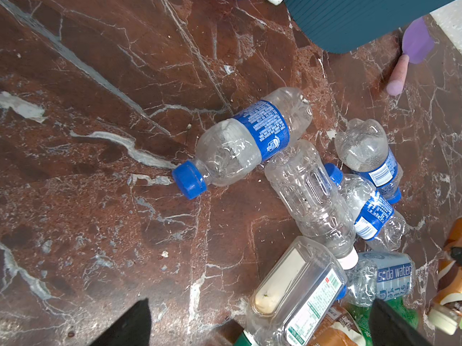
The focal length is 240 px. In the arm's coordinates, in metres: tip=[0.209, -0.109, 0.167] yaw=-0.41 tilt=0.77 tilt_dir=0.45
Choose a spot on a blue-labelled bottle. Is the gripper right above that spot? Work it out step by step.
Blue-labelled bottle: pixel (242, 140)
Spot straight below the gripper: (166, 249)
Offset right in the picture ≈ 0.052 m
Offset up in the picture ≈ 0.093 m
Picture right, in the arm's axes = (cos(yaw), sin(yaw)) = (cos(-0.41), sin(-0.41)) = (0.917, -0.399)
Picture up, in the arm's axes = (-sin(yaw), cos(yaw)) = (0.399, 0.917)
Move = offset right × picture right + offset up × picture up = 0.052 × (0.917, -0.399) + 0.093 × (0.399, 0.917) = (0.085, 0.065) m
New position = tip + move = (0.209, -0.109) + (0.085, 0.065) = (0.294, -0.044) m
Distance to move = √(0.085² + 0.065²) = 0.107 m
Lined up (within 0.02 m)? 0.107 ≥ 0.02, so no
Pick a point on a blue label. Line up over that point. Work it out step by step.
Blue label: pixel (261, 118)
Spot straight below the gripper: (166, 249)
Offset right in the picture ≈ 0.072 m
Offset up in the picture ≈ 0.115 m
Picture right, in the arm's axes = (cos(yaw), sin(yaw)) = (cos(-0.41), sin(-0.41)) = (0.917, -0.399)
Picture up, in the arm's axes = (-sin(yaw), cos(yaw)) = (0.399, 0.917)
Move = offset right × picture right + offset up × picture up = 0.072 × (0.917, -0.399) + 0.115 × (0.399, 0.917) = (0.112, 0.077) m
New position = tip + move = (0.209, -0.109) + (0.112, 0.077) = (0.321, -0.032) m
Distance to move = √(0.112² + 0.077²) = 0.136 m
Lined up to begin with (within 0.02 m)? 0.136 ≥ 0.02, so no
